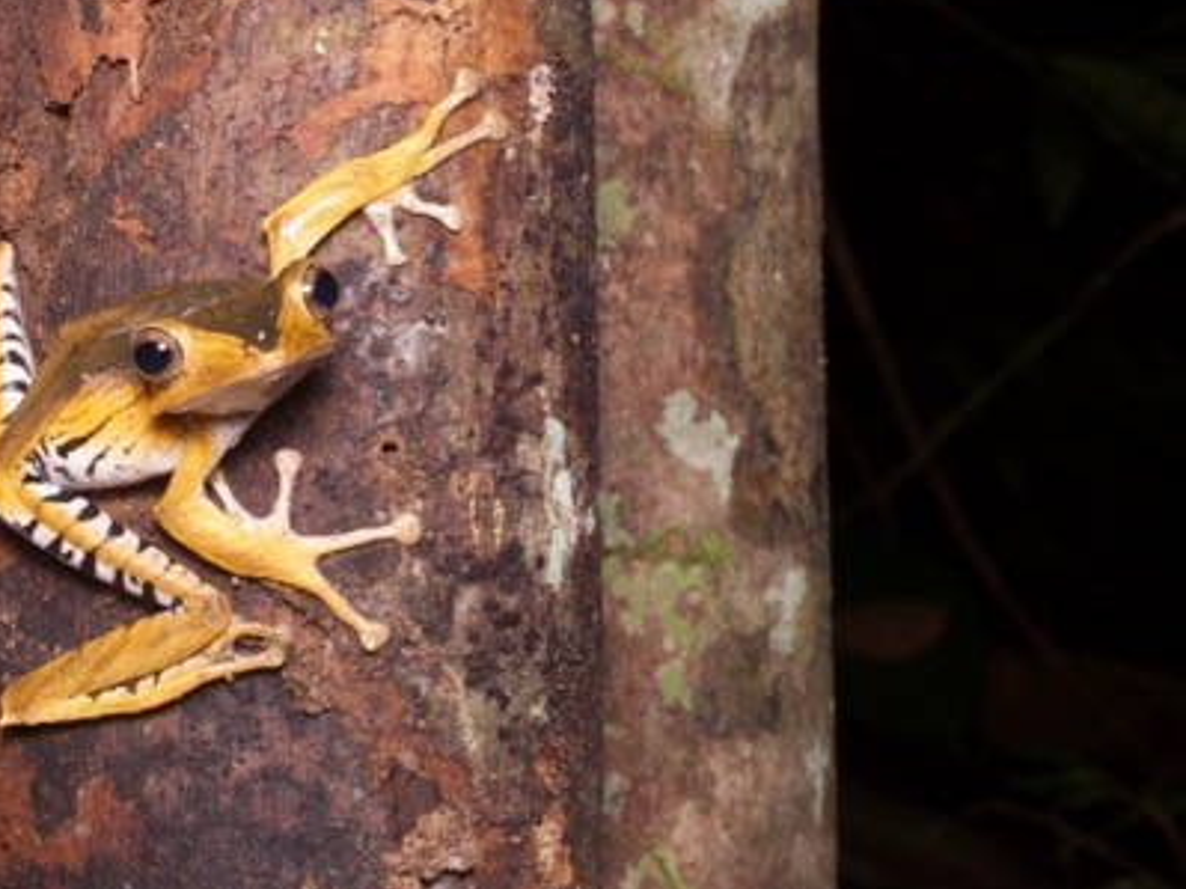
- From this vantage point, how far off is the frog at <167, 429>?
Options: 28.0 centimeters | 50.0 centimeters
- 28.0 centimeters
